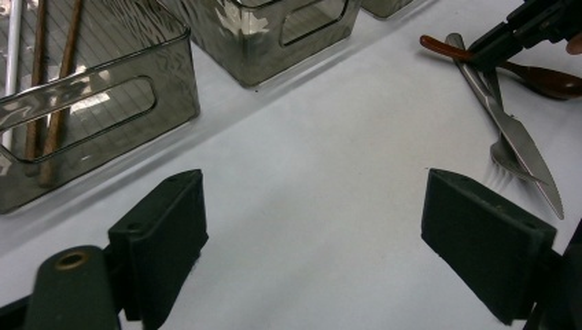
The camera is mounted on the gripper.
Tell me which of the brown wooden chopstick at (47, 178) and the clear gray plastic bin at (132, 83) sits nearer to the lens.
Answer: brown wooden chopstick
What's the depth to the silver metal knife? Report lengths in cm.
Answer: 25.4
